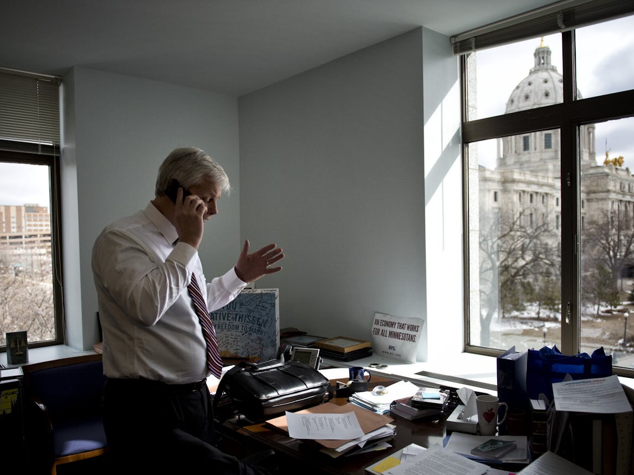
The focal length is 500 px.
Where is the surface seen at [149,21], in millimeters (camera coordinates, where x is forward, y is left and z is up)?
(2923, 970, 1256)

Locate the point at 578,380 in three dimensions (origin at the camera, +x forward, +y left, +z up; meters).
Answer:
(1.76, -0.92, -0.50)

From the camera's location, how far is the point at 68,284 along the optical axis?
385cm

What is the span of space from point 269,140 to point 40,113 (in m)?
1.74

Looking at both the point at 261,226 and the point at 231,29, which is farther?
the point at 261,226

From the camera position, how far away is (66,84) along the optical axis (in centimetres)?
377

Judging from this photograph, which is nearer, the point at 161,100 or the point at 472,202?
the point at 472,202

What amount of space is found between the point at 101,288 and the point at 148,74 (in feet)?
8.73

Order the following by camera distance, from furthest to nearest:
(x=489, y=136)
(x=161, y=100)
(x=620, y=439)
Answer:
(x=161, y=100)
(x=489, y=136)
(x=620, y=439)

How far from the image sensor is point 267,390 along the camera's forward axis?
81.9 inches

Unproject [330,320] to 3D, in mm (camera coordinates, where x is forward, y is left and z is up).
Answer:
(3734, -97, -615)

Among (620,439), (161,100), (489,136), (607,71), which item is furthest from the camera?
(161,100)

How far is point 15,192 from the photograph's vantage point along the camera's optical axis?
12.5ft

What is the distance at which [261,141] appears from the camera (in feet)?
14.0

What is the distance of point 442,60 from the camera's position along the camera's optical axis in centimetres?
320

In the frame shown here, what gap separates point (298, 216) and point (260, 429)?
218 cm

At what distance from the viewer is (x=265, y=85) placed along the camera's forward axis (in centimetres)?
419

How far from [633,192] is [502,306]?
3.26 feet

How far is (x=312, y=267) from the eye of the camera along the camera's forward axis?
3.86 meters

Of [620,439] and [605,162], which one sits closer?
[620,439]

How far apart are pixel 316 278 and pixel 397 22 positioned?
1866 mm

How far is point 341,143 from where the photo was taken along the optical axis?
358cm

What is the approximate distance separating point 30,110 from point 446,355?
347cm
